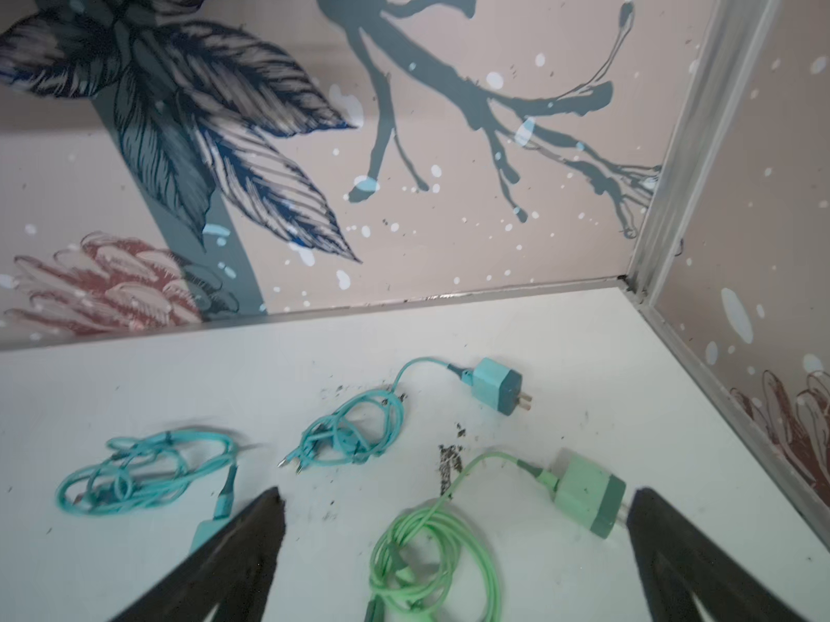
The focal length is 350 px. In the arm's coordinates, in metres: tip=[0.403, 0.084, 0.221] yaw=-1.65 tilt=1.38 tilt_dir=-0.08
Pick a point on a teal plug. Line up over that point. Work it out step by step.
Teal plug: pixel (224, 499)
Where the gripper would land: below the image
Offset right in the image ~ -0.181 m
Offset up in the image ~ 0.083 m
Image right, in the arm's axes = (cos(yaw), sin(yaw)) = (cos(-1.65), sin(-1.65)) = (-0.079, -0.997)
Image up, in the arm's axes = (-sin(yaw), cos(yaw)) = (0.997, -0.079)
Move = offset right * image right + offset up * image up = -0.181 * (-0.079, -0.997) + 0.083 * (0.997, -0.079) = (0.097, 0.174) m
New position = tip + move = (0.403, 0.084) + (0.097, 0.174) = (0.500, 0.258) m
Distance to move = sqrt(0.097**2 + 0.174**2) = 0.199 m
Lined up before the move (within 0.02 m)? 0.199 >= 0.02, so no
